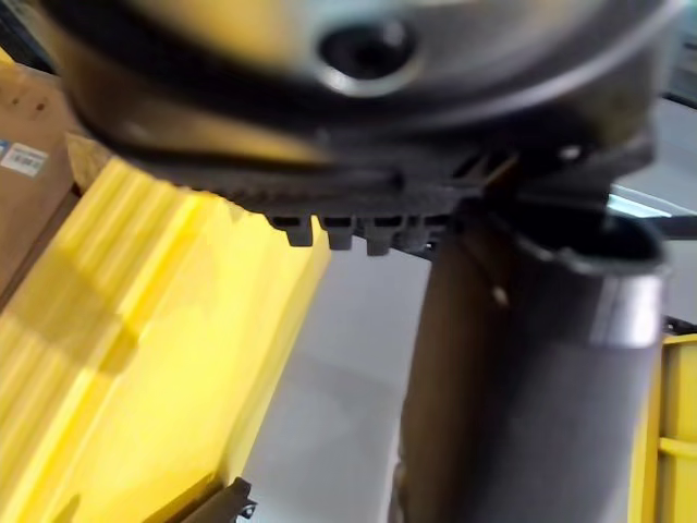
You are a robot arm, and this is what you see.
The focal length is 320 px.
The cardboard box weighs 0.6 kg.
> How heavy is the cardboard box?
The cardboard box weighs 0.6 kg.
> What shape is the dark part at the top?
Its visible edge is rounded.
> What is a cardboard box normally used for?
Storing or shipping goods
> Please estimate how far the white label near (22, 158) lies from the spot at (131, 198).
distance from the white label near (22, 158) to the spot at (131, 198) is roughly 12.7 inches
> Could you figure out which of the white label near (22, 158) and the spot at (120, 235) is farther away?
When the white label near (22, 158) and the spot at (120, 235) are compared by camera distance, the farther is the white label near (22, 158).
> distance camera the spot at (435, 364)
The spot at (435, 364) sits 2.7 inches from the camera.
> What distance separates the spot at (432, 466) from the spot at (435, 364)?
The distance from the spot at (432, 466) to the spot at (435, 364) is 0.8 inches.
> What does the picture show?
A blurry close-up of dark gripper or robot parts above a grey surface, with a large yellow ridged object and a brown cardboard box on the left.
